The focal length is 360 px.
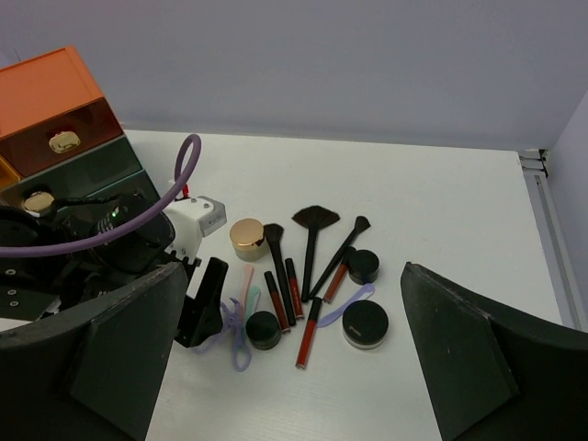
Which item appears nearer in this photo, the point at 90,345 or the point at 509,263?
the point at 90,345

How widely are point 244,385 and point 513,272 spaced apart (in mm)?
423

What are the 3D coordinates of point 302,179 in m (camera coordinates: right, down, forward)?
(0.023, -0.077, 0.709)

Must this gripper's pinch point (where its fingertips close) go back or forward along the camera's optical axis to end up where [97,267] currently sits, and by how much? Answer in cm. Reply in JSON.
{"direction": "forward", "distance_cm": 13.7}

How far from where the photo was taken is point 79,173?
1.905 ft

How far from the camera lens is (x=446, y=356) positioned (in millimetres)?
105

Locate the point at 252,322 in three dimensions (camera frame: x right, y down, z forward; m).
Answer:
(-0.053, 0.141, 0.496)

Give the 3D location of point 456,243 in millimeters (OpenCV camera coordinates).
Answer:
(267, 38, 581)

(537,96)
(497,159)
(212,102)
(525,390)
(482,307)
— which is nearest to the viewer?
(525,390)

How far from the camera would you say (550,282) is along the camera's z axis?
522 millimetres

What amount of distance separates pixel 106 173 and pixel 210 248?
21.7 centimetres

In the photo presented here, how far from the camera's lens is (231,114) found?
0.830 m

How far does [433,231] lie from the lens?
1.968 feet

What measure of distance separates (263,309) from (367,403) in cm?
19.1

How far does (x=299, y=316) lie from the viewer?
1.706ft

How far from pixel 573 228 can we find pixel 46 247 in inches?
28.60

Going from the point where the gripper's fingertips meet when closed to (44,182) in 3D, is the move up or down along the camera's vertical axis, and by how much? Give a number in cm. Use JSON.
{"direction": "up", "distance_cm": 7.8}

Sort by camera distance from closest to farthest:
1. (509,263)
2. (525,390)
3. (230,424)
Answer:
(525,390), (230,424), (509,263)

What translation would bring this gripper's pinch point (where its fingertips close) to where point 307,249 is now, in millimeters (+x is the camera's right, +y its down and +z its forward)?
(27, 28, 443)

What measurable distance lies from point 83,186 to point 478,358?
652 millimetres

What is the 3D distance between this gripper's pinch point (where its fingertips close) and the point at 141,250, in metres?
0.184

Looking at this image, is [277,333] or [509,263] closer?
[277,333]

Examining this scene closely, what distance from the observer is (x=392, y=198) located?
0.653 m

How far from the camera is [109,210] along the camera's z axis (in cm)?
27.9

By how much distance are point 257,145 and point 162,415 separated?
0.537m

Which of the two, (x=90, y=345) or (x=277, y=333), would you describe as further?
(x=277, y=333)

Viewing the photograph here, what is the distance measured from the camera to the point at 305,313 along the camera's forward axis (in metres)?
0.530
